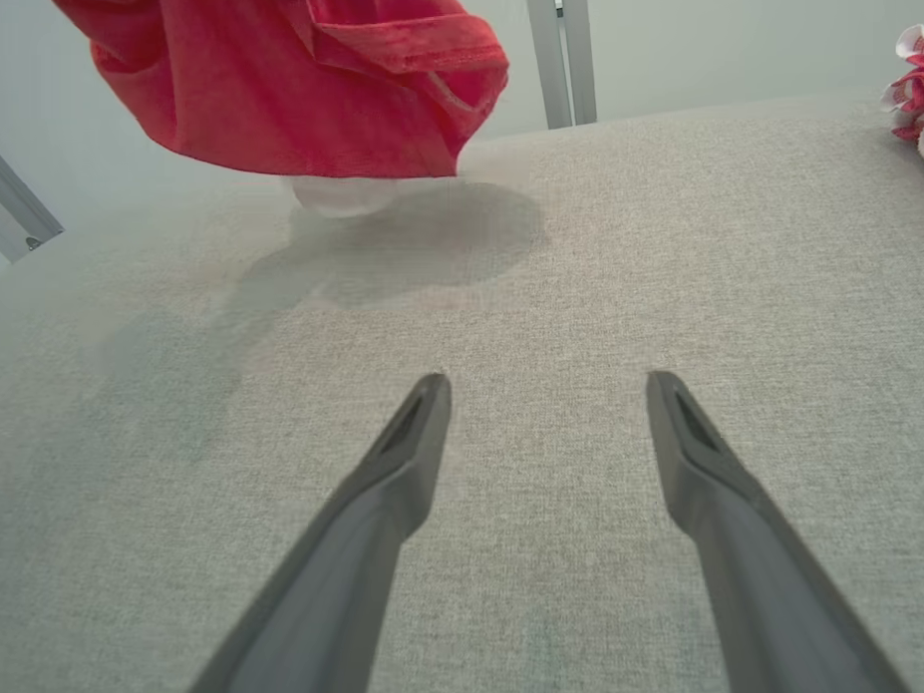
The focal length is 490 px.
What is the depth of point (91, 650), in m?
0.19
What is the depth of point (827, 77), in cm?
66.3
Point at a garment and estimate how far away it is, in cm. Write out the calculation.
Position in the image: (332, 84)
Edge pixels: (110, 84), (504, 84)
Span in the image = 504 - 110 = 394 px
True span ~ 20.2 cm
Distance from the camera = focal length * true span / span in the image = 490 * 20.2 / 394 = 25.1 cm
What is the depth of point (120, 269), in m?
0.39
